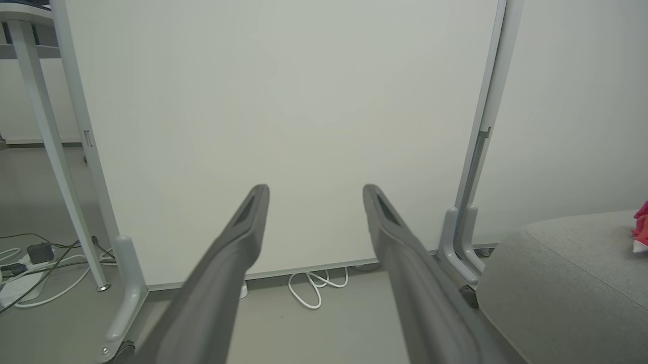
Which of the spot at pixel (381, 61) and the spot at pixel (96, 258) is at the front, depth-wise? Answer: The spot at pixel (381, 61)
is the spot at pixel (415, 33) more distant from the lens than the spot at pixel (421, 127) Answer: No
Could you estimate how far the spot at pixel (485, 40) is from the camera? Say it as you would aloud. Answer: Sixty-three centimetres
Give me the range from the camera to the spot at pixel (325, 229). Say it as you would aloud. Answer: Seventy-four centimetres
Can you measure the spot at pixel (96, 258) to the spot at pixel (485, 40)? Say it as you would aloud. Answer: One hundred thirty centimetres
